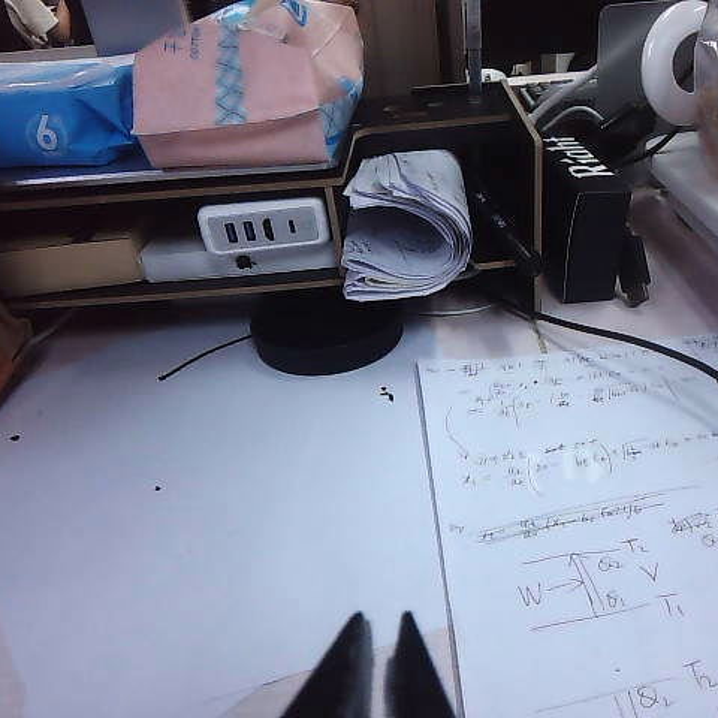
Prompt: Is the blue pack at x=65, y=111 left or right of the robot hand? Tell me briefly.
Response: From what I can see, left.

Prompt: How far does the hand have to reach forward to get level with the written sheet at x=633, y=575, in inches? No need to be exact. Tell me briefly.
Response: Still 5 in.

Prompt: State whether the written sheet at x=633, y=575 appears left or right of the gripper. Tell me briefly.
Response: Right, judging by the image.

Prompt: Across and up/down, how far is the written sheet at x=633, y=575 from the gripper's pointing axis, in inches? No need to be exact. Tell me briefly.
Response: Go 3 in right and 6 in down.

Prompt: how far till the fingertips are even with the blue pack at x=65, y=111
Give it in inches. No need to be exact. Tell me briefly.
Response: 14 in in the pointing direction.

